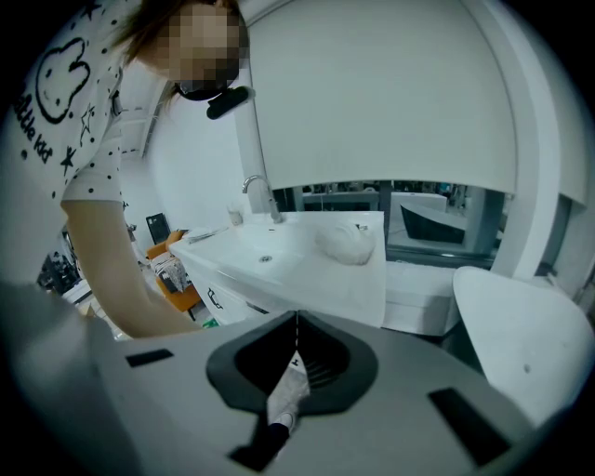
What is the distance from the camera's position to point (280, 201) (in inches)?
44.03

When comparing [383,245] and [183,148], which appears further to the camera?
[183,148]

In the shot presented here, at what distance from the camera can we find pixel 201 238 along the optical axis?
725 mm

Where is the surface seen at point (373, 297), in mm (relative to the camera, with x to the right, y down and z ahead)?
(122, 96, 203)

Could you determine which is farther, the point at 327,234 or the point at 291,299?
the point at 327,234

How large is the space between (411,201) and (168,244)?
3.117 metres

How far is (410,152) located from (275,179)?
801 millimetres

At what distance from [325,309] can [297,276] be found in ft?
0.416

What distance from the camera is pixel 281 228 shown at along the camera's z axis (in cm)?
67.6

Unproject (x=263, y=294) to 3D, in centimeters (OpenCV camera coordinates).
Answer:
(-7.1, 11.3, 26.6)

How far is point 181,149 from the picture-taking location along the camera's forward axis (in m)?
1.071

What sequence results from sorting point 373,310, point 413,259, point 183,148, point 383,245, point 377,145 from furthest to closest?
point 183,148, point 413,259, point 377,145, point 383,245, point 373,310

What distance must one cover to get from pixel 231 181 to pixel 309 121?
629 mm

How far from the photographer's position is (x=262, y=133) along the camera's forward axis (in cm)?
80.4

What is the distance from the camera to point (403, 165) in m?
0.528

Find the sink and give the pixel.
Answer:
(265, 256)

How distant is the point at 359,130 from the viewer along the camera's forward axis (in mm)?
558

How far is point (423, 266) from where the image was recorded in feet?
2.365
